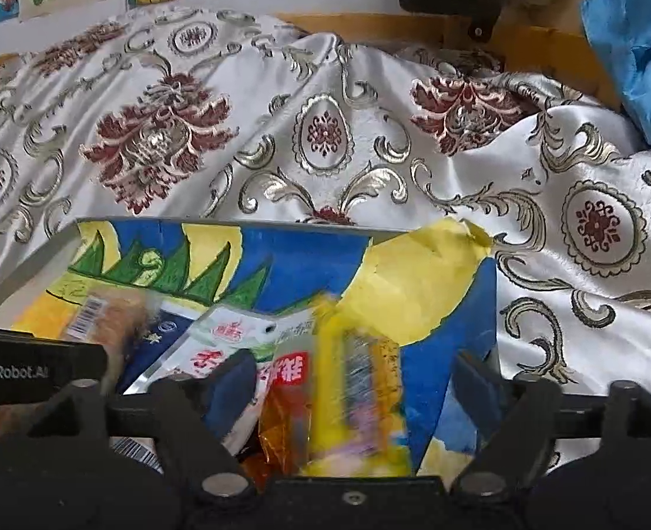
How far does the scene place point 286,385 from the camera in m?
0.162

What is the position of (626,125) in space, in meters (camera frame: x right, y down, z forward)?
(0.262, -0.121, 0.304)

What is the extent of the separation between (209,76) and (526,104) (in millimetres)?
379

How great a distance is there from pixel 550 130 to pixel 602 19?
7.41 inches

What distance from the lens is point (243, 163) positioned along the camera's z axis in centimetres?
39.7

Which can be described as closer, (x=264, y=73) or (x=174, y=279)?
(x=174, y=279)

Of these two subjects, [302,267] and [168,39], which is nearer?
[302,267]

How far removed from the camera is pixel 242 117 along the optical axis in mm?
442

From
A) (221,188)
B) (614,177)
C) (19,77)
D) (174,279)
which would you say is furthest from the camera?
(19,77)

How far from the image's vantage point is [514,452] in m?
0.063

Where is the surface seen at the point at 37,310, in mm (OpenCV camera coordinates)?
(-240, 39, 308)

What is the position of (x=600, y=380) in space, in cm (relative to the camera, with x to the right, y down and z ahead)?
(13.5, 5.9, 18.1)

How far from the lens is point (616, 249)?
24.5 centimetres

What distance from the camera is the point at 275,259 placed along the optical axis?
12.83 inches

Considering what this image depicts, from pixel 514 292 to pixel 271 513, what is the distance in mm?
251

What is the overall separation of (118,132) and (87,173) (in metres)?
0.059

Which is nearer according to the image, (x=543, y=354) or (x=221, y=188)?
(x=543, y=354)

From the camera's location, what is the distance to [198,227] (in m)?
0.352

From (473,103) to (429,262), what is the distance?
1.024 ft

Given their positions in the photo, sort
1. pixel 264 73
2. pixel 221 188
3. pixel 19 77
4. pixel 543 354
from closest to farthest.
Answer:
pixel 543 354
pixel 221 188
pixel 264 73
pixel 19 77

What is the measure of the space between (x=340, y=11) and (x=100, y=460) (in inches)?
37.76

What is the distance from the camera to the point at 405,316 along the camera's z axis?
10.77 inches

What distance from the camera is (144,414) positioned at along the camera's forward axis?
81 millimetres
